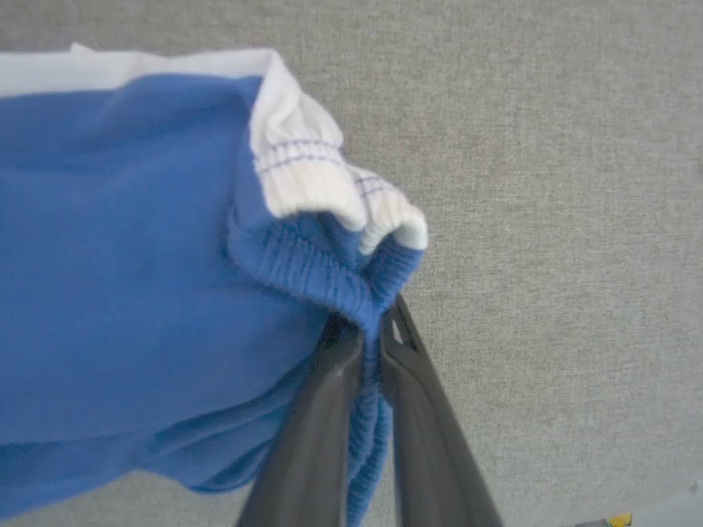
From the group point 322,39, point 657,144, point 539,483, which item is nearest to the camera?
point 322,39

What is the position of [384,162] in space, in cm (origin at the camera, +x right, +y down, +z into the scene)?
(1.2, -3.5, 12.7)

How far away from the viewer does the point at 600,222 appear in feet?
0.481

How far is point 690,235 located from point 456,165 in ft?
0.383

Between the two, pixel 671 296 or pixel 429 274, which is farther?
pixel 671 296

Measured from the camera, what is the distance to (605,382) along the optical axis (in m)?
0.163

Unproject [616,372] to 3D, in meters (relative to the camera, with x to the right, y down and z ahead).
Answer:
(0.122, 0.050, 0.163)

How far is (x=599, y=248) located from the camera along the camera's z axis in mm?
149

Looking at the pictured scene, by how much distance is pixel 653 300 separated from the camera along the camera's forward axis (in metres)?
0.160

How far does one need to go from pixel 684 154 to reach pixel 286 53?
6.58 inches

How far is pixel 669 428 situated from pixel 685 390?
0.81 inches

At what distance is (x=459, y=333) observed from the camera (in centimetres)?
14.7

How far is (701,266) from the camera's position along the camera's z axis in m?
0.160

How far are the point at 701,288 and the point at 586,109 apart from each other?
4.11 inches

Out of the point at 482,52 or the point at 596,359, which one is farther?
the point at 596,359

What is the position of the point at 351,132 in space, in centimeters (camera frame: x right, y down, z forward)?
(0.0, -4.5, 12.4)

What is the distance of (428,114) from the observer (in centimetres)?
12.8

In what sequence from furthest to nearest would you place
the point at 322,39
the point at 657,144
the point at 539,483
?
the point at 539,483, the point at 657,144, the point at 322,39

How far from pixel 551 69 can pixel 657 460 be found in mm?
194

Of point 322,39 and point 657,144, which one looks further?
point 657,144

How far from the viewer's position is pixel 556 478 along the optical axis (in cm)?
16.7

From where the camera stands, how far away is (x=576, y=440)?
16.5 cm

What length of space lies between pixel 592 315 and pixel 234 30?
0.178 m
